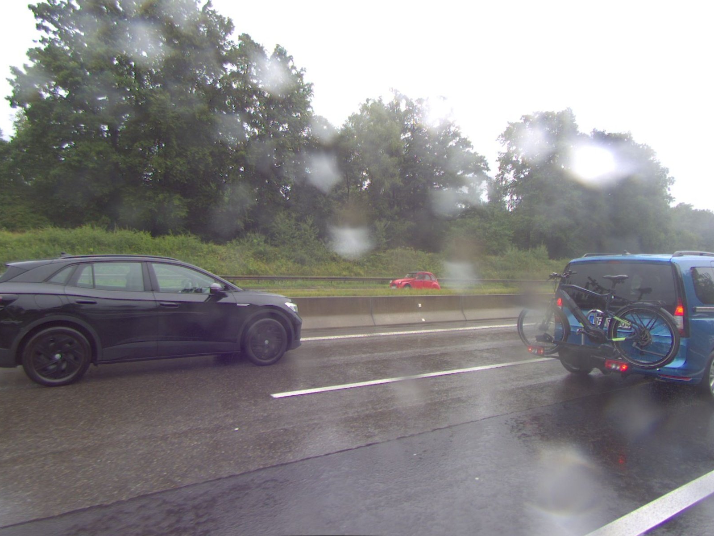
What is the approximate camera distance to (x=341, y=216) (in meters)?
53.9

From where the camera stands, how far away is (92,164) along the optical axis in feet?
117

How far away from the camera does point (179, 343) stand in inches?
236

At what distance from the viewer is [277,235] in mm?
40438

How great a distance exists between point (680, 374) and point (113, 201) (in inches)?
1806

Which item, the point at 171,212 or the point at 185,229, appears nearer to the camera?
the point at 171,212

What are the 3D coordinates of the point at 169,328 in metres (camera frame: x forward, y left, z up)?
(5.95, 2.60, -0.80)

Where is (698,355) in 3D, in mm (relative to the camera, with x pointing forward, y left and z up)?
(5107, -3802, -935)

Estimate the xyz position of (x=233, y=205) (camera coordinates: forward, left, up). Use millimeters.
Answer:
(44686, 12723, 6199)

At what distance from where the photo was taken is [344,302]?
11519 millimetres

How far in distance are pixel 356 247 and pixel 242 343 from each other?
38358 millimetres

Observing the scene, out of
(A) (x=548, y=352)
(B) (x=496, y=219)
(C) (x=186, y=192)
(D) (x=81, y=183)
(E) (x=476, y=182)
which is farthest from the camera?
(B) (x=496, y=219)

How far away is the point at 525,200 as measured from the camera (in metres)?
73.4

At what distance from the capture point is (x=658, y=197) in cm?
7719

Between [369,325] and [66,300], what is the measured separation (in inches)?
300

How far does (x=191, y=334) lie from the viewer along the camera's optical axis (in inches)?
242

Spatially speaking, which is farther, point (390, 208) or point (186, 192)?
point (390, 208)

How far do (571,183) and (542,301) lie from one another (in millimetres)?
76596

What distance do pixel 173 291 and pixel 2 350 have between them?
2006 mm

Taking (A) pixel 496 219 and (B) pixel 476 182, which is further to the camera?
(A) pixel 496 219

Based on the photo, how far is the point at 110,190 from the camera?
4031 centimetres

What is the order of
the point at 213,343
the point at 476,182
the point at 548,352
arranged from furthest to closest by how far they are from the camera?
the point at 476,182 → the point at 213,343 → the point at 548,352

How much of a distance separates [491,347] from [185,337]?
4285 mm
